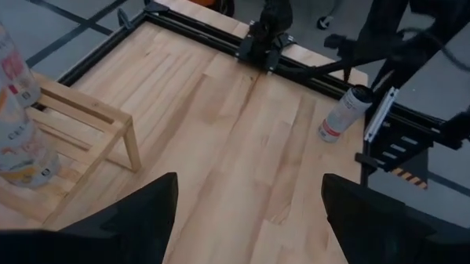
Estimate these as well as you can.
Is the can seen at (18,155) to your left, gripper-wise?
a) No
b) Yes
b)
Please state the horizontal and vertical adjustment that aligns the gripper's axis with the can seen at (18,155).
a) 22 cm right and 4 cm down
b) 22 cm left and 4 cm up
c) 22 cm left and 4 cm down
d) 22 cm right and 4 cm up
c)
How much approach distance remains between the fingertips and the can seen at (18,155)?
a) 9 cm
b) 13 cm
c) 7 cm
b)
